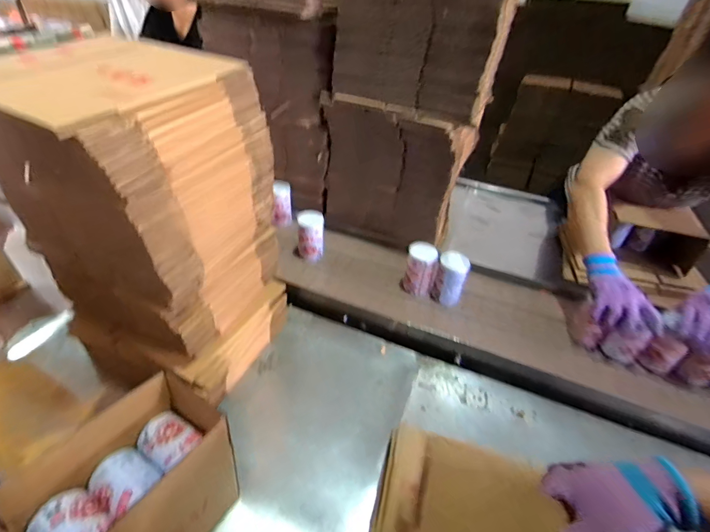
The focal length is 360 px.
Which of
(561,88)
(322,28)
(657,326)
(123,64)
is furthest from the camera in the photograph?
(561,88)

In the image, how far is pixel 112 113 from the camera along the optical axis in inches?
14.54

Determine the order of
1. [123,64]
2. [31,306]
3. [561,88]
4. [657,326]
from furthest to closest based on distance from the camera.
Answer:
[561,88] → [31,306] → [657,326] → [123,64]

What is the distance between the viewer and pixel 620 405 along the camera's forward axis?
0.641 metres

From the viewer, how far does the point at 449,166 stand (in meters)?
0.793

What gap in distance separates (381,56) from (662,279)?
835 mm

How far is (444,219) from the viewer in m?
1.089

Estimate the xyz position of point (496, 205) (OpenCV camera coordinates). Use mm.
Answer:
(463, -198, 1179)

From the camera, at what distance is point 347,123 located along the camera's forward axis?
0.838 metres

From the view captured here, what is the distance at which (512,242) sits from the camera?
46.19 inches

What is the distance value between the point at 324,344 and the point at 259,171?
14.89 inches

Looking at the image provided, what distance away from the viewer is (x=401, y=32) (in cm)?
69.5

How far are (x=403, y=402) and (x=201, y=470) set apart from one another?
367mm

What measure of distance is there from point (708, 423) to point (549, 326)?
11.23 inches

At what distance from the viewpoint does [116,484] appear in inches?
17.14

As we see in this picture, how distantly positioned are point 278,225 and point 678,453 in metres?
0.971

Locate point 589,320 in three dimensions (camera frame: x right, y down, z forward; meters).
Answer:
(0.454, 0.106, 0.701)

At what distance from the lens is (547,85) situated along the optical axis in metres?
2.067

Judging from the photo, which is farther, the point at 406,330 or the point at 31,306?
the point at 31,306

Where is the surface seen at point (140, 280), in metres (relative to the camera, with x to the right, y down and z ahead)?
(-0.308, 0.021, 0.519)

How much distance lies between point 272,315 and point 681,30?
1.883 meters

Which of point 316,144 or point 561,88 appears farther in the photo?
point 561,88

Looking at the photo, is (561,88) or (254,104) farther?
(561,88)
